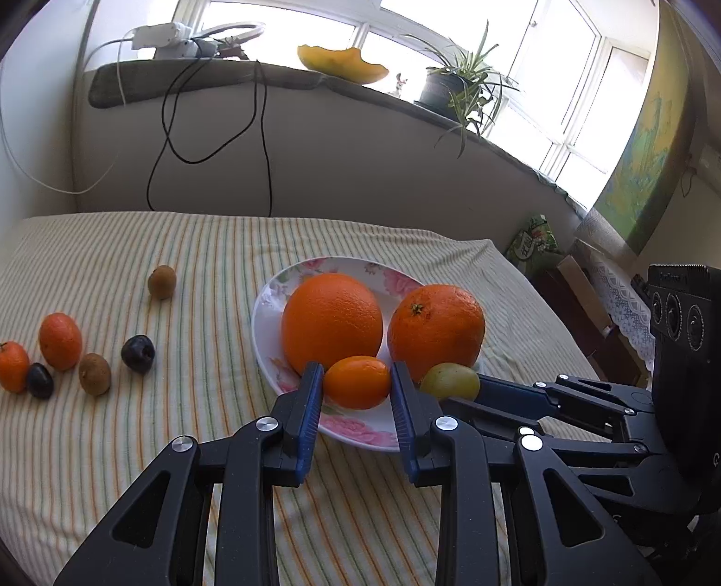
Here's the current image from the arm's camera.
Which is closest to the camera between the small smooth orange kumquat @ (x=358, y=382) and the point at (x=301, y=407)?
the point at (x=301, y=407)

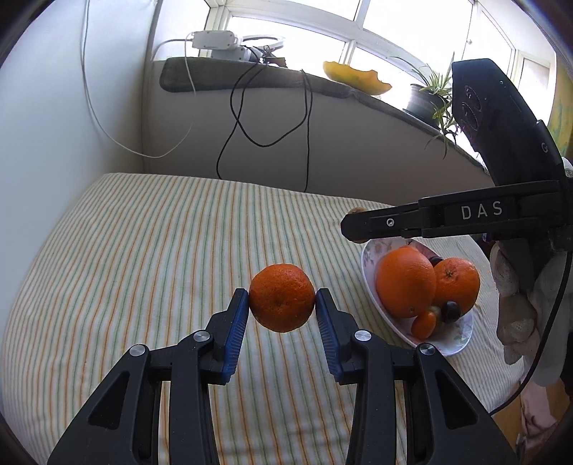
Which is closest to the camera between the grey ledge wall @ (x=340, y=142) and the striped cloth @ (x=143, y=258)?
the striped cloth

